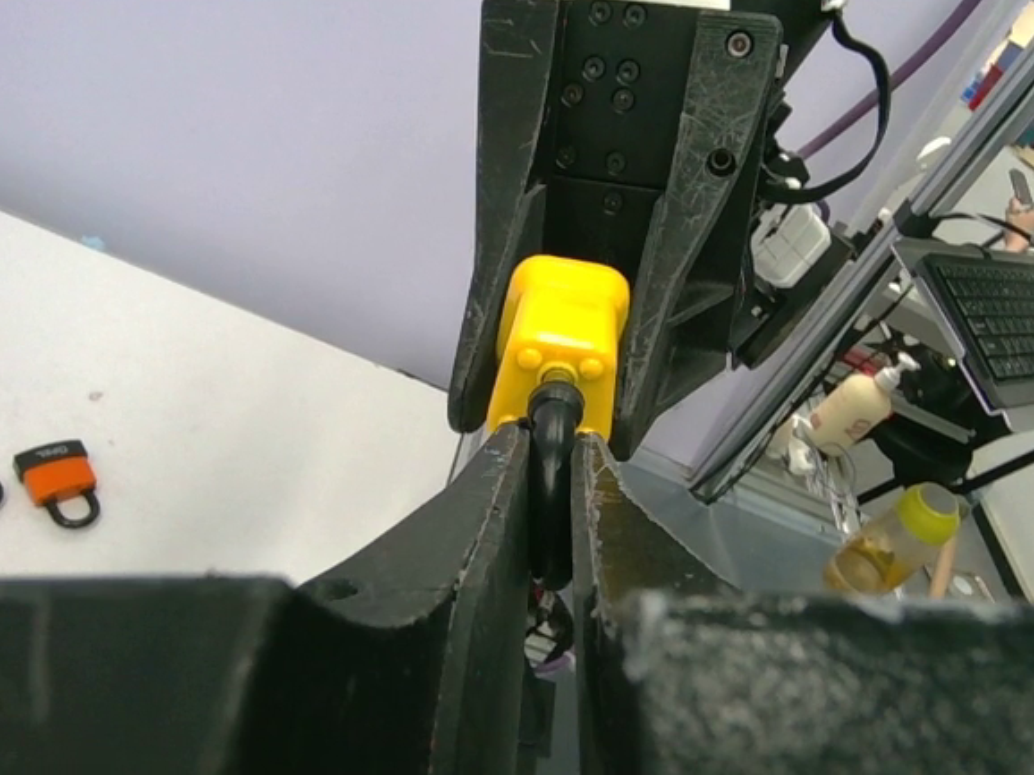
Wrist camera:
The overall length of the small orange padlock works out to 2.7 in.
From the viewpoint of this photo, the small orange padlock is 22.9 in away.
